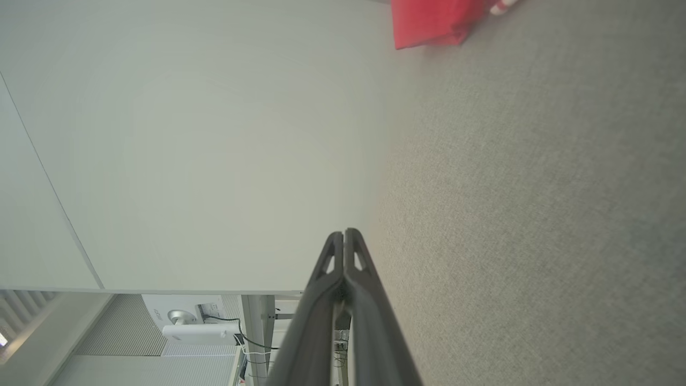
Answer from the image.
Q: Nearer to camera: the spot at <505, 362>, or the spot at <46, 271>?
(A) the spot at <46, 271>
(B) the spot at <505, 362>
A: (B) the spot at <505, 362>
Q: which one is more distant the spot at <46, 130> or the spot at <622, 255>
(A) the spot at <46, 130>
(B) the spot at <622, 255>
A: (A) the spot at <46, 130>
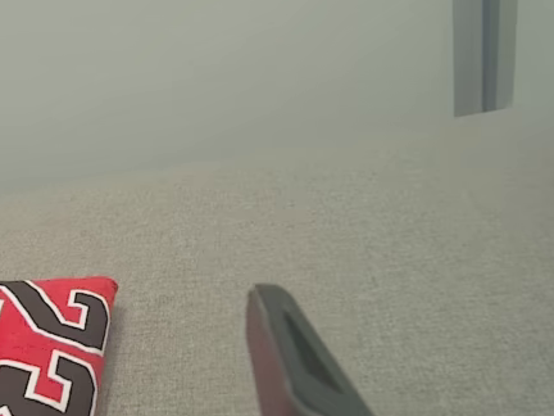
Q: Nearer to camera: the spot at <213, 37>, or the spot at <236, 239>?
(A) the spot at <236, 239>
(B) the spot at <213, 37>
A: (A) the spot at <236, 239>
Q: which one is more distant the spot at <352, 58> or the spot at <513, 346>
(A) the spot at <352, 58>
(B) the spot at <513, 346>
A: (A) the spot at <352, 58>
